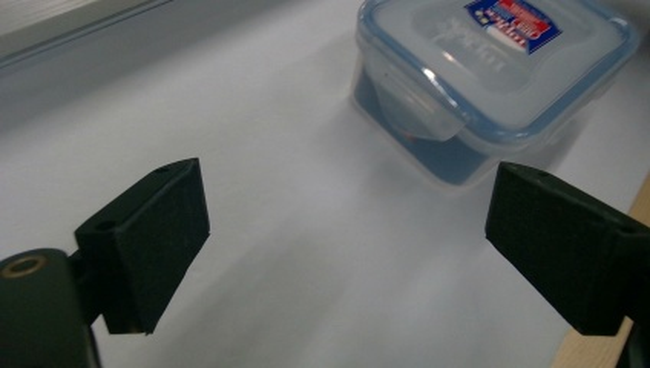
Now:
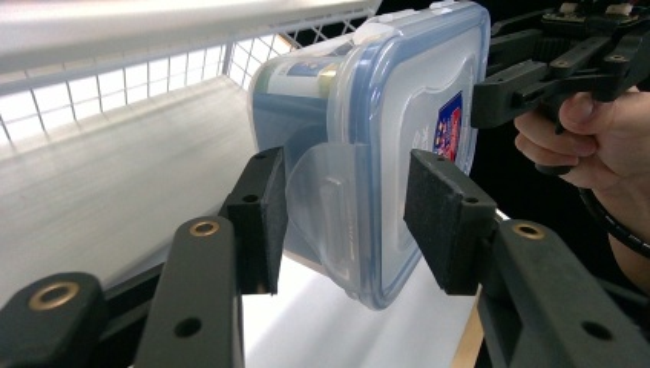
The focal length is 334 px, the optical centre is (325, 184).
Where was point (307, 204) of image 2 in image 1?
moved
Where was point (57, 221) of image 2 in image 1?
out of view
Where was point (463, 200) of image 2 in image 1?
on the gripper
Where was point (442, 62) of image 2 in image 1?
out of view
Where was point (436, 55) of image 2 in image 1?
out of view
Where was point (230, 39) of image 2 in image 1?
out of view
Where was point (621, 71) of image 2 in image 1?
out of view
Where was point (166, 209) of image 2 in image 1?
out of view
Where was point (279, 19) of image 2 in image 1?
out of view
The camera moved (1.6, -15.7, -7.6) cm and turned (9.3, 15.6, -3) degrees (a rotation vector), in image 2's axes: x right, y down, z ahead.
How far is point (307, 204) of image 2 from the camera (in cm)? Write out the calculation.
Match in image 1: it moved, so can't triangulate
Depth by eye ≈ 12.6 cm
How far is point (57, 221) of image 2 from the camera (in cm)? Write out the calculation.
Match in image 1: out of view, so can't triangulate
Depth by eye ≈ 25.3 cm
